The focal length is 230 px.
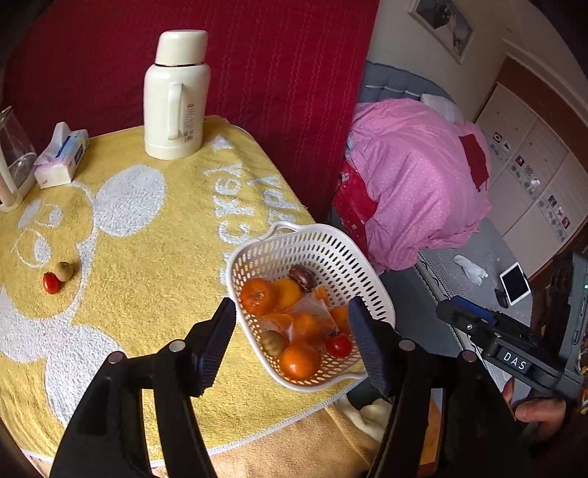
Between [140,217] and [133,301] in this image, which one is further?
[140,217]

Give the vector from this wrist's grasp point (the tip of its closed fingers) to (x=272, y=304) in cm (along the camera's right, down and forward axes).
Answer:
(-1.9, 2.9, 9.8)

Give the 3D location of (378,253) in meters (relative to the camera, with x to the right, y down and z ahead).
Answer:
(0.434, 0.055, 1.072)

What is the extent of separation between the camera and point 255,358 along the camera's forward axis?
0.230 m

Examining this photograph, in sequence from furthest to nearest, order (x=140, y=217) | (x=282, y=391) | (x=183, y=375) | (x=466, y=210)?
(x=466, y=210) → (x=140, y=217) → (x=282, y=391) → (x=183, y=375)

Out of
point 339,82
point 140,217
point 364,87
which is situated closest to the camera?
point 140,217

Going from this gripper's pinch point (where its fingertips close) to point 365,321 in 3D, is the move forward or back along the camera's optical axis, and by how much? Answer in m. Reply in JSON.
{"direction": "back", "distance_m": 0.036}

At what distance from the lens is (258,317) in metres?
0.225

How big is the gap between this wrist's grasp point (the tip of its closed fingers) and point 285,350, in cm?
8.6

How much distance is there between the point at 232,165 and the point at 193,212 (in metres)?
0.141

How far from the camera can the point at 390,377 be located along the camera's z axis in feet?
0.213

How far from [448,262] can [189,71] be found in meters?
1.304

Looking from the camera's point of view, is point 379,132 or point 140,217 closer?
point 140,217

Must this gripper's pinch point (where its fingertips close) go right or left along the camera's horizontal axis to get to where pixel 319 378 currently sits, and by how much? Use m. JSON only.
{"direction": "right", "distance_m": 0.026}

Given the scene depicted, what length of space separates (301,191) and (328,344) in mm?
1068

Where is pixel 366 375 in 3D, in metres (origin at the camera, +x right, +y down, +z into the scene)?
(0.073, 0.130, 0.185)

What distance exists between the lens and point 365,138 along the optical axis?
46.22 inches

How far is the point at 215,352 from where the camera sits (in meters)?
0.084

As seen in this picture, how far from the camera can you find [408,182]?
0.937 meters

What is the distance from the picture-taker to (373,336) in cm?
8.4

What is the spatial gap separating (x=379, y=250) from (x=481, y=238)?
1.099 meters

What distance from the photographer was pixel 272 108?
0.852 metres

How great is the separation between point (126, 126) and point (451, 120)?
2232mm

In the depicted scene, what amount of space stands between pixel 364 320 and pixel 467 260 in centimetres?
132.3

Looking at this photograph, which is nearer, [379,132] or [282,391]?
[282,391]

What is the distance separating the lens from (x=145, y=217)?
285 millimetres

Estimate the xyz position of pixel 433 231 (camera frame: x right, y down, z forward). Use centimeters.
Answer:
(66.8, -5.6, 91.6)
